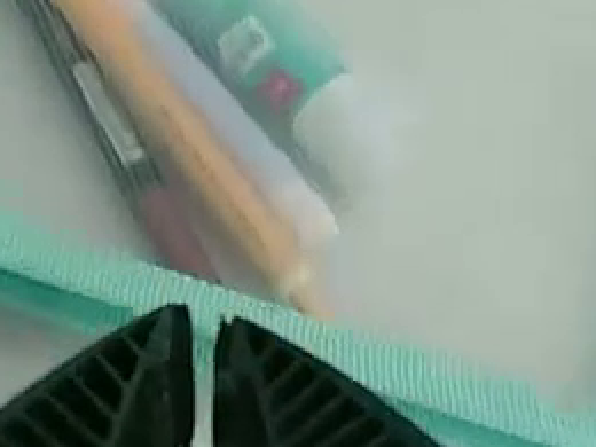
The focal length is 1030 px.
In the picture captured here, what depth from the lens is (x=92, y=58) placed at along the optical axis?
0.26 m

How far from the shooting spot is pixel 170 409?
0.13 metres

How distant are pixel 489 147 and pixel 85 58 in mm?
104

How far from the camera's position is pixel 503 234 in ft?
0.82

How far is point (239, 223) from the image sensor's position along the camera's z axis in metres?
0.23

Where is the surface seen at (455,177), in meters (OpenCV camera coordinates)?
(0.038, -0.011, 0.254)

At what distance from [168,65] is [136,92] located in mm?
11

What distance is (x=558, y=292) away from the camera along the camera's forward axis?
0.25 meters

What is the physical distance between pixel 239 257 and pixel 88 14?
0.07 meters

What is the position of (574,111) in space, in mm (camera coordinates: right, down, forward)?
(71, -29, 269)

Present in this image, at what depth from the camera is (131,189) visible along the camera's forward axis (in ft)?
0.79

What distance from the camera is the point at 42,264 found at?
21.5cm

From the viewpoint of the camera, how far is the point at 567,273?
248 millimetres

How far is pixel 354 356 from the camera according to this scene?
0.22 meters

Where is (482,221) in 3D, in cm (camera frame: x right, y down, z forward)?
(4.4, -0.1, 25.0)

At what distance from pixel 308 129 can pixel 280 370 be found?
136 mm

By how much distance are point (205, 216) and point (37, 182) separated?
0.134ft

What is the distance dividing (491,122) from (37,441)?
0.593 feet
